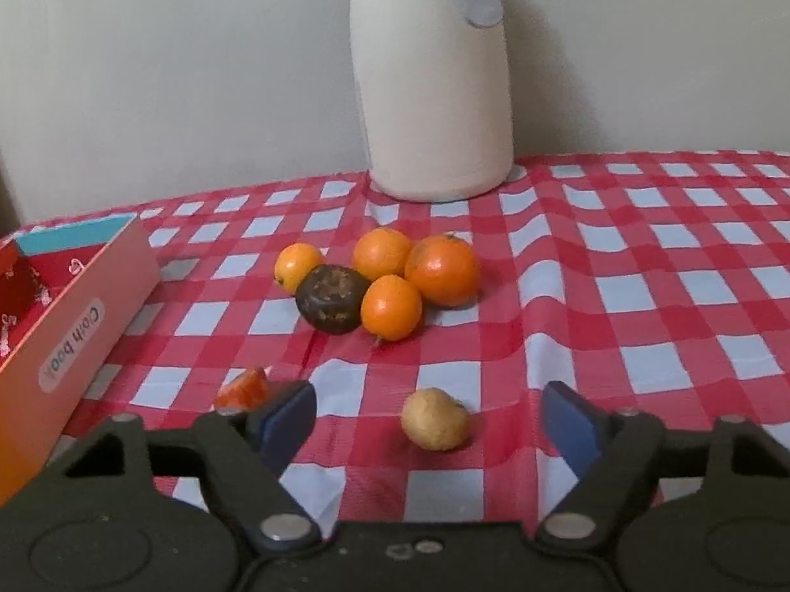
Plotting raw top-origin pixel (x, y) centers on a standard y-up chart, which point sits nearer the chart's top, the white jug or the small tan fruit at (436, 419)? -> the small tan fruit
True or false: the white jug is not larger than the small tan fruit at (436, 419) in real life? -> false
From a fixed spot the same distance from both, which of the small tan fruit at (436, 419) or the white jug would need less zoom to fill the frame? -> the white jug
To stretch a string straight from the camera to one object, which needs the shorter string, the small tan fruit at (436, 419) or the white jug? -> the small tan fruit
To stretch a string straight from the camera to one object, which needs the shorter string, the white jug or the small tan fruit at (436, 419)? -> the small tan fruit
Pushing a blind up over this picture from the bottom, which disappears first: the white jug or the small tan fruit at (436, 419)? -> the small tan fruit
